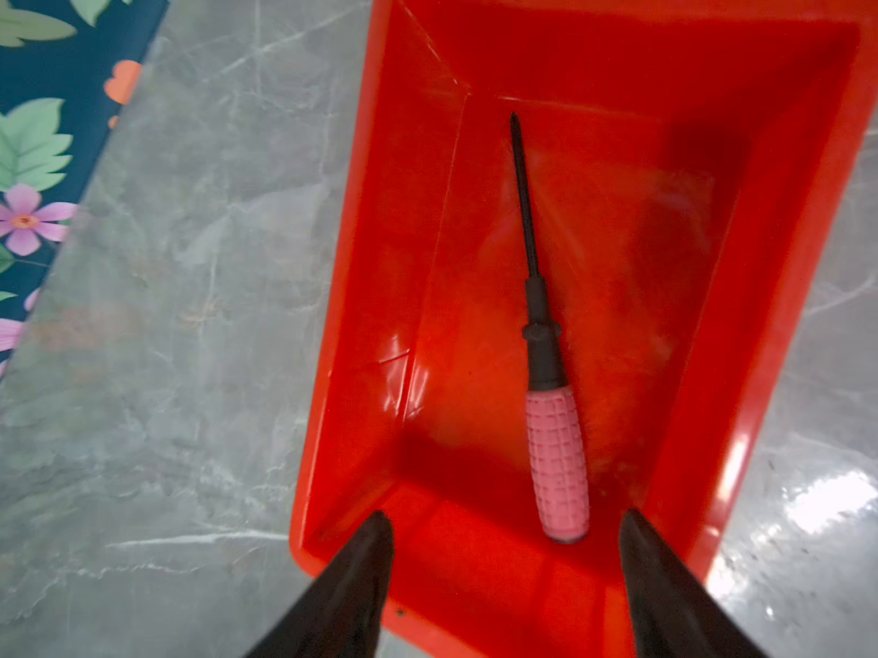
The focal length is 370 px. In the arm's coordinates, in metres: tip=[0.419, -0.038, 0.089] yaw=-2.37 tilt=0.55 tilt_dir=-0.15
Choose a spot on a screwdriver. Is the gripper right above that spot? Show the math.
Screwdriver: at (557, 461)
Where the gripper would land: (532, 460)
Offset right in the picture ≈ 0.011 m
Offset up in the picture ≈ 0.001 m
Picture right, in the arm's axes = (cos(yaw), sin(yaw)) = (cos(-2.37), sin(-2.37)) = (-0.717, -0.697)
Picture up, in the arm's axes = (-sin(yaw), cos(yaw)) = (0.697, -0.717)
Move = offset right × picture right + offset up × picture up = 0.011 × (-0.717, -0.697) + 0.001 × (0.697, -0.717) = (-0.007, -0.008) m
Target = tip + move = (0.419, -0.038) + (-0.007, -0.008) = (0.412, -0.046) m
Distance to move = √((-0.007)² + (-0.008)²) = 0.011 m
Lined up (within 0.02 m)? 0.011 < 0.02, so yes
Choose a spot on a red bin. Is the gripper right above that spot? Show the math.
Red bin: at (339, 284)
Where the gripper would land: (532, 460)
Offset right in the picture ≈ -0.058 m
Offset up in the picture ≈ 0.062 m
Picture right, in the arm's axes = (cos(yaw), sin(yaw)) = (cos(-2.37), sin(-2.37)) = (-0.717, -0.697)
Picture up, in the arm's axes = (-sin(yaw), cos(yaw)) = (0.697, -0.717)
Move = offset right × picture right + offset up × picture up = -0.058 × (-0.717, -0.697) + 0.062 × (0.697, -0.717) = (0.085, -0.004) m
Target = tip + move = (0.419, -0.038) + (0.085, -0.004) = (0.504, -0.042) m
Distance to move = √(0.085² + (-0.004)²) = 0.085 m
Lined up (within 0.02 m)? 0.085 ≥ 0.02, so no
